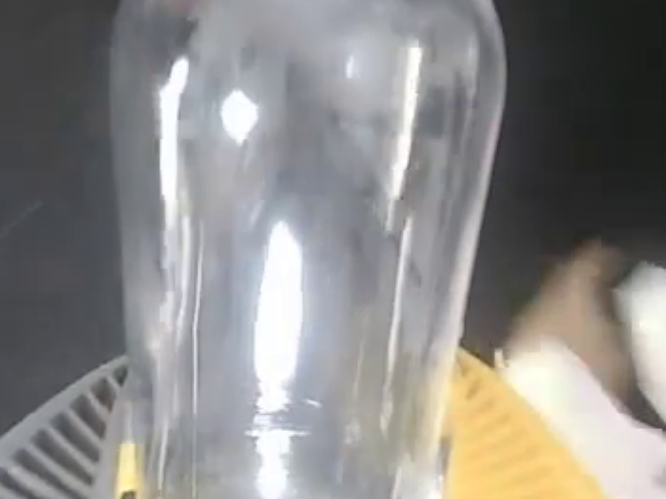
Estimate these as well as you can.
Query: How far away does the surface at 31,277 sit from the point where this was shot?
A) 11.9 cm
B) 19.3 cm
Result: B
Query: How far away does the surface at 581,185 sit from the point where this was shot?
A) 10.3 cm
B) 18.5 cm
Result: B
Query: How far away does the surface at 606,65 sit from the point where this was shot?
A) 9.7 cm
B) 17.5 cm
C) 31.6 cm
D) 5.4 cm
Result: B
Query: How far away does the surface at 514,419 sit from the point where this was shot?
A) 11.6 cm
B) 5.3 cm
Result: A
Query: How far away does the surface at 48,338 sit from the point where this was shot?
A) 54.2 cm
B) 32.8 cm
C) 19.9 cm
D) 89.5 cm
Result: C
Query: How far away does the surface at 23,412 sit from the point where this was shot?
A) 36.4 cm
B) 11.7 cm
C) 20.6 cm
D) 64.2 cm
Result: C
